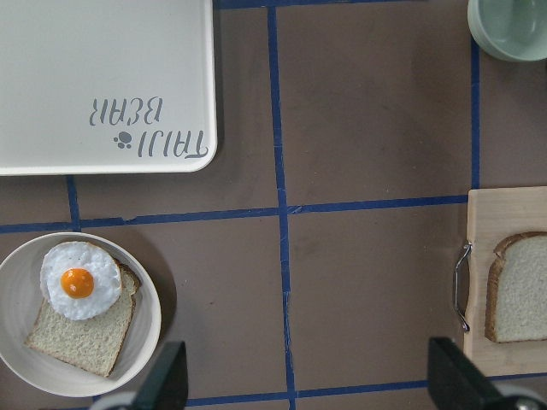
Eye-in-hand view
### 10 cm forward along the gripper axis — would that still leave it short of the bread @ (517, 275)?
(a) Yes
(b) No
(a)

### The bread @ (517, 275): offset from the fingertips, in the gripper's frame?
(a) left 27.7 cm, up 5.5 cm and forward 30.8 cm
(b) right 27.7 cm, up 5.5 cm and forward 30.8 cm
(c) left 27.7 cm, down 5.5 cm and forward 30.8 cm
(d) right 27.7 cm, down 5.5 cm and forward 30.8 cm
(d)

